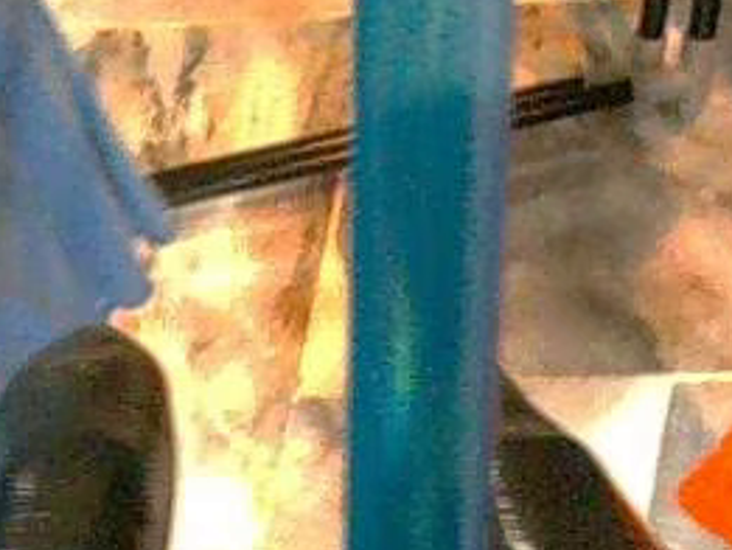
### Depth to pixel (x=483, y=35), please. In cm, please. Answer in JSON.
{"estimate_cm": 6.3}

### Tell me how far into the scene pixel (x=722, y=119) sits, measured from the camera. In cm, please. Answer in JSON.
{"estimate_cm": 92.6}

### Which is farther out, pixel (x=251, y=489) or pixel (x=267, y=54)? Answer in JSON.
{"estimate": "pixel (x=267, y=54)"}

